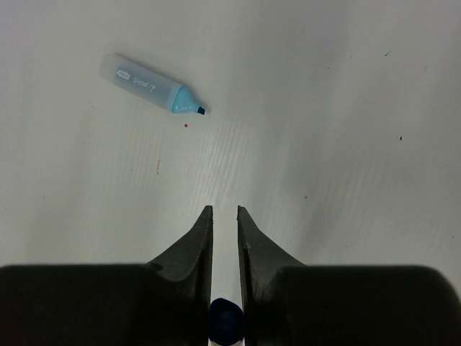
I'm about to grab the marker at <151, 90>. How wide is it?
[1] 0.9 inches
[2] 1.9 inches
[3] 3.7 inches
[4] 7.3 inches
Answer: 1
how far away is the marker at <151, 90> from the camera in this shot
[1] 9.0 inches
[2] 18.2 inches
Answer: 1
